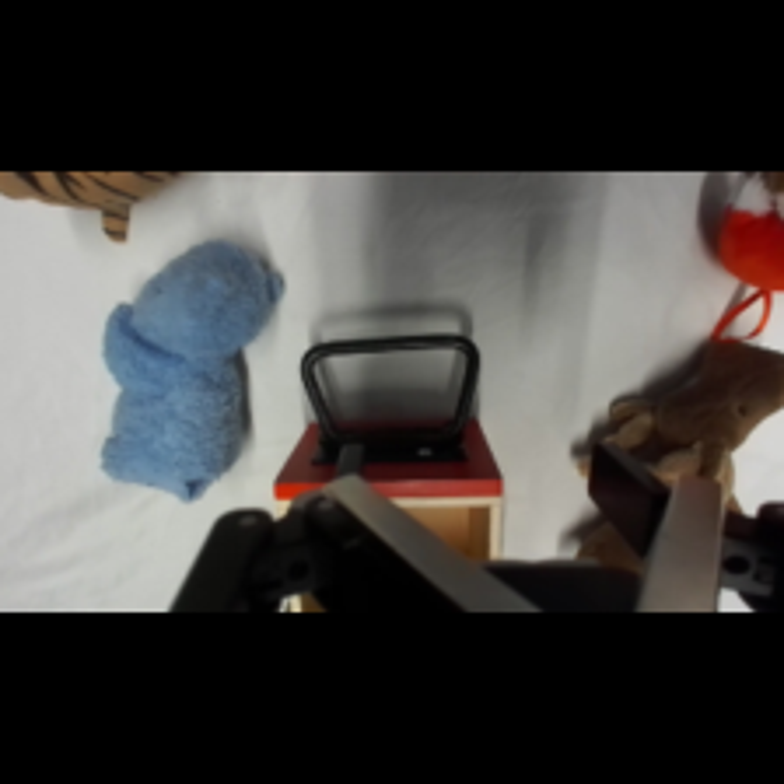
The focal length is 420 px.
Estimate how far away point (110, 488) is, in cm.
32.6
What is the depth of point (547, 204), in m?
0.238
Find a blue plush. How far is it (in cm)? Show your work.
Location: (173, 355)
Edges: (147, 485), (212, 242)
Size in the image = √((212 - 147)² + (485 - 242)²) = 252 px
Physical size ≈ 13.7 cm
Distance = focal length · physical size / size in the image = 420 · 13.7 / 252 = 22.8 cm
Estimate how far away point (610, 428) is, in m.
0.294
